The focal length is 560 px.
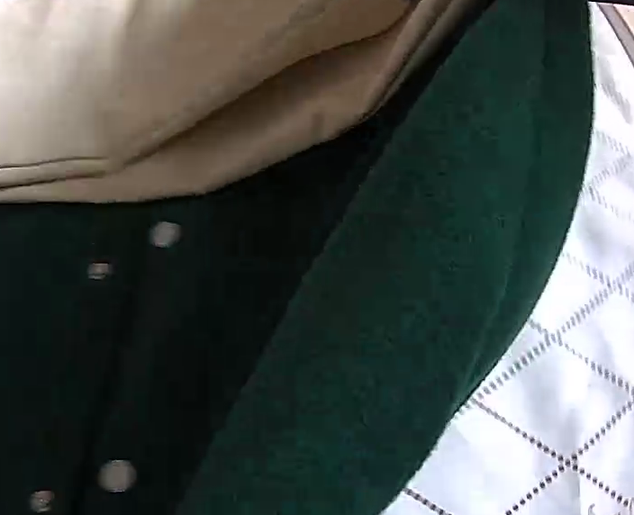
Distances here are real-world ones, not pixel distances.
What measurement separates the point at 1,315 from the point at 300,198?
0.160 m

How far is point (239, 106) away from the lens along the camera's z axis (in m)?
0.258

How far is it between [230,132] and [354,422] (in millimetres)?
201

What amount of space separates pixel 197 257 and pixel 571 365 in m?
0.196

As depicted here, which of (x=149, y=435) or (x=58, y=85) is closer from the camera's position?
(x=149, y=435)

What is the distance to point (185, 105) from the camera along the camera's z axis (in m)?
0.264

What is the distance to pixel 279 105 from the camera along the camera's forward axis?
0.800ft

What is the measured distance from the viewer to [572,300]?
281mm

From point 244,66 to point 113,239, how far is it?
0.109 metres

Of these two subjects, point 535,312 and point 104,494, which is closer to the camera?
point 104,494

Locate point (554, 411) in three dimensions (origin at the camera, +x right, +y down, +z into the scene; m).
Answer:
(0.122, 0.068, 0.253)

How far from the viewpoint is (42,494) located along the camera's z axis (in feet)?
0.678

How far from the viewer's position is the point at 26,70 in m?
0.306

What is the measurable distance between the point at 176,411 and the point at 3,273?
5.03 inches

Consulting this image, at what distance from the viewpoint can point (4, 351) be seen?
0.780 feet

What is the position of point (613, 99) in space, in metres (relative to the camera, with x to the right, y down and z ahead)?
(0.223, -0.131, 0.361)

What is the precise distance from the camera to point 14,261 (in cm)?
26.2

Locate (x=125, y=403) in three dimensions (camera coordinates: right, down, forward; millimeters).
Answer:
(-83, 63, 224)

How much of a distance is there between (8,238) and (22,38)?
15.1cm

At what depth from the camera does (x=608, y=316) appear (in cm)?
27.8
